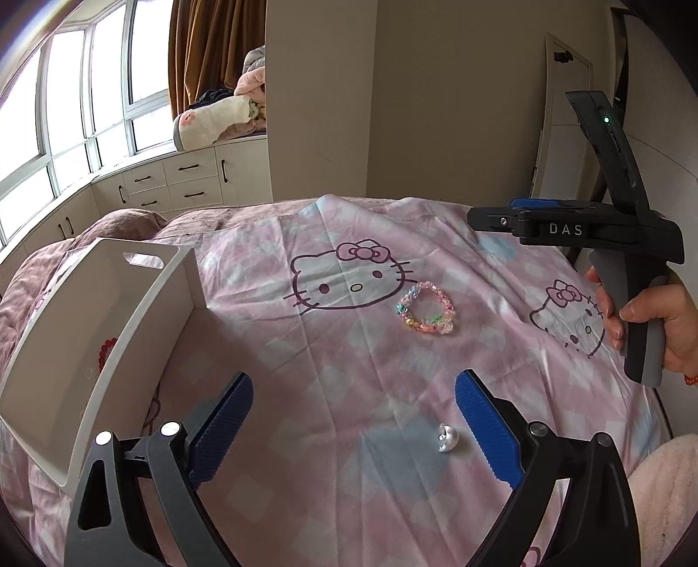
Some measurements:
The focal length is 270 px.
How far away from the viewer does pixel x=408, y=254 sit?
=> 39.4 cm
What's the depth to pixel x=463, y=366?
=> 27.2 cm
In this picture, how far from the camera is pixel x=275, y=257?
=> 39.1 cm
